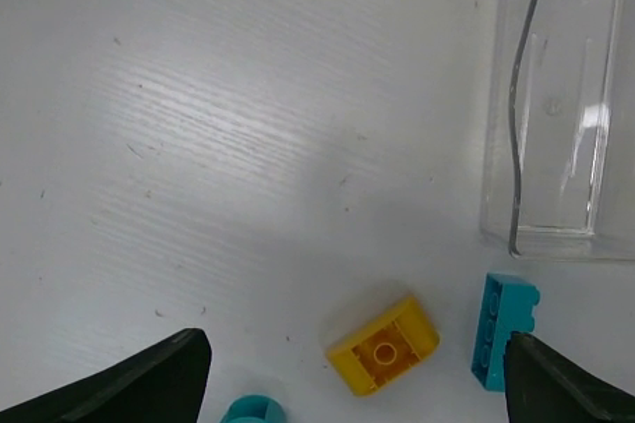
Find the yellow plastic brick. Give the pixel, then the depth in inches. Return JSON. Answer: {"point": [383, 345], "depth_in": 12.3}
